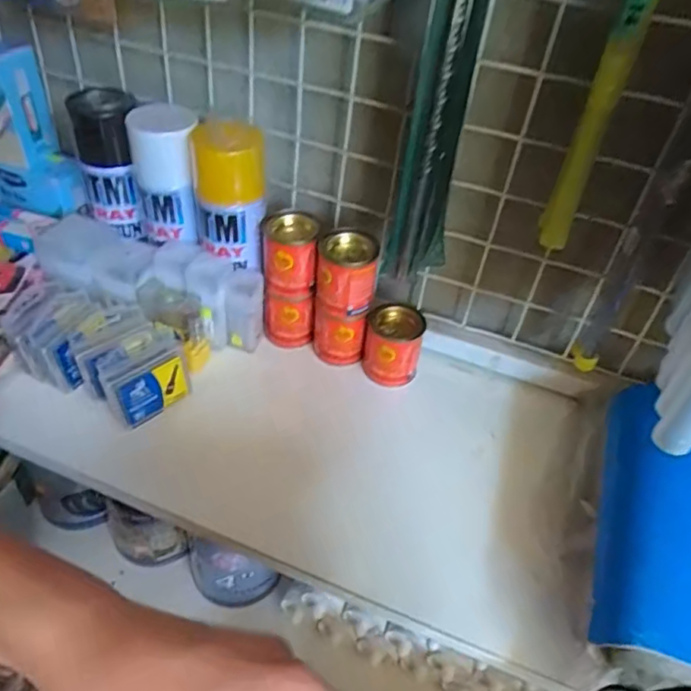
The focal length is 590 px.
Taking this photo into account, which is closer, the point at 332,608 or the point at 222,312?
the point at 222,312

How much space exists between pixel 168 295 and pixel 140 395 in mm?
100

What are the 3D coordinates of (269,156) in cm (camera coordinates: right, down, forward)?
(-7.9, -19.6, 60.6)

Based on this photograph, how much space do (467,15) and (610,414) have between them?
1.139 feet

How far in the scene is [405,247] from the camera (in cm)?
51.5

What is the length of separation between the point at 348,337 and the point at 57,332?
0.886 feet

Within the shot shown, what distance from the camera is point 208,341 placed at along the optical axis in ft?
1.914

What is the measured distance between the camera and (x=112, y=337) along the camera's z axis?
1.774 ft

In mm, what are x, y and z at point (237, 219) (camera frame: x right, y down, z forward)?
(-100, -116, 539)

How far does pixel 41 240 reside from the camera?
597 millimetres

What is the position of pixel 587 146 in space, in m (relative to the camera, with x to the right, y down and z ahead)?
(0.174, -0.143, 0.422)

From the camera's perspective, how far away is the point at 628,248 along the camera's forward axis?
0.471 meters

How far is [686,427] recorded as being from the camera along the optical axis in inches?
13.39

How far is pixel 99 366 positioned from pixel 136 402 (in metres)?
0.044

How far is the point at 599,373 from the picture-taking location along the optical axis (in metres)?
0.589

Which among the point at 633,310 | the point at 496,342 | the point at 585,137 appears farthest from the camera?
the point at 496,342

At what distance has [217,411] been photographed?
0.567 m

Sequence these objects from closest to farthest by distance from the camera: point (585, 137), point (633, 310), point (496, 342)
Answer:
point (585, 137) < point (633, 310) < point (496, 342)

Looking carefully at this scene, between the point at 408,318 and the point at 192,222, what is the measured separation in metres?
0.230

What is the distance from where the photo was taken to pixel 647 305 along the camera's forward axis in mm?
555

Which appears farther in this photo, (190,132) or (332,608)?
(332,608)

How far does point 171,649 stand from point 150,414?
1.117 feet

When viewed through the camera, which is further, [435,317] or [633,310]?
[435,317]
